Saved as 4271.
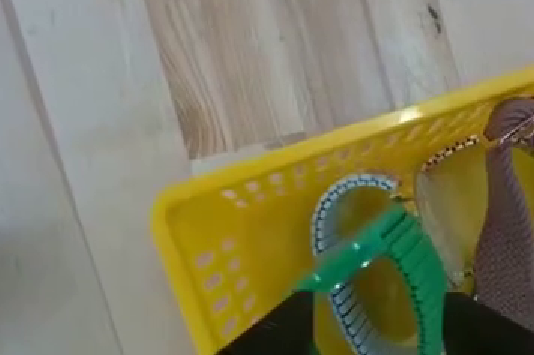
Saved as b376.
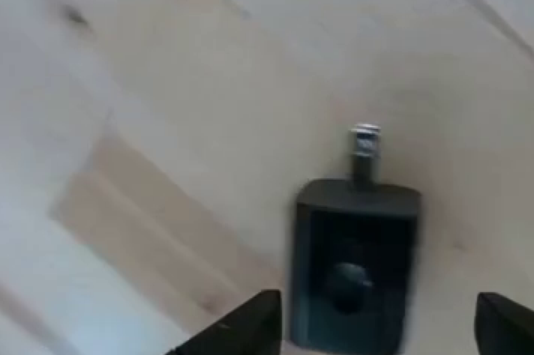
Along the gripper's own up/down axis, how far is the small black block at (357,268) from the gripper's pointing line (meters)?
0.004 m up
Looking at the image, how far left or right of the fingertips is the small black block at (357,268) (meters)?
0.005 m to the left
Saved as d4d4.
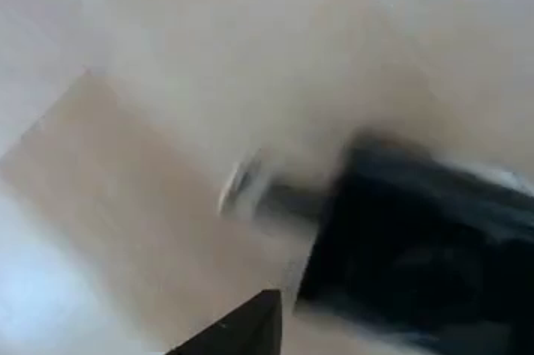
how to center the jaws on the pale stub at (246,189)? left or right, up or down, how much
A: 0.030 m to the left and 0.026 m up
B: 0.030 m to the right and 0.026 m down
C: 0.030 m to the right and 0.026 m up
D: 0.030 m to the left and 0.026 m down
A
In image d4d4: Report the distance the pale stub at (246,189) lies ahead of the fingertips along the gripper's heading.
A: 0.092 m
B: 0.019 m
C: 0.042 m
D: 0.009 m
D
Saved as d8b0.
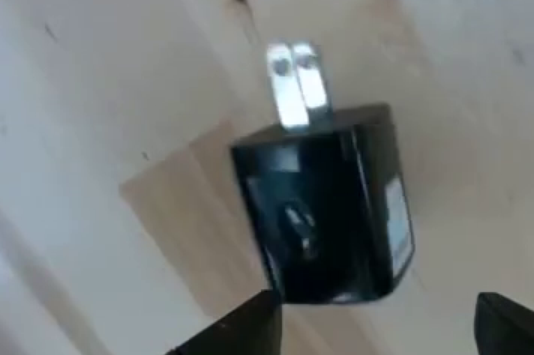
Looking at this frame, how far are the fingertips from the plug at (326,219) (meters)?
0.024 m
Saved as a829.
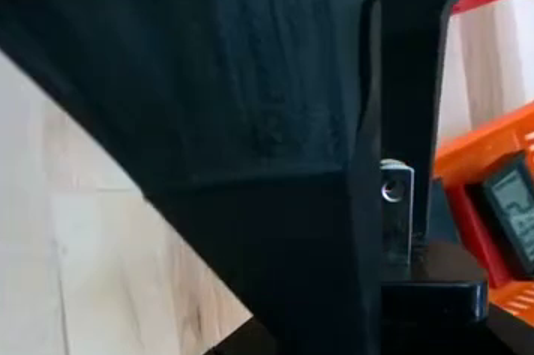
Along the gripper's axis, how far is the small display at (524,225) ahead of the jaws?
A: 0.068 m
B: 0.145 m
B
